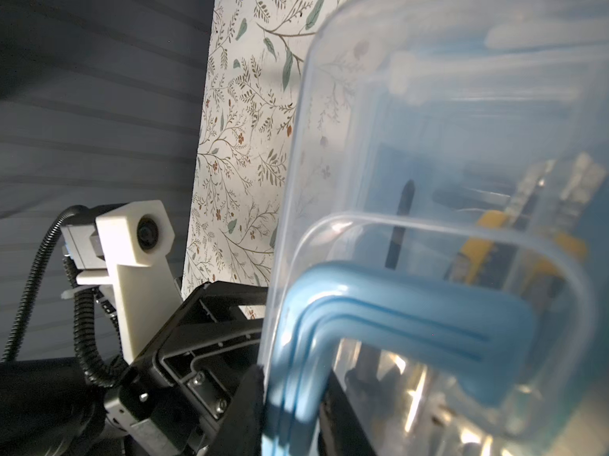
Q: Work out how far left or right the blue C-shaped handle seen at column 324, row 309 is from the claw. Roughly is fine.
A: right 0.01 m
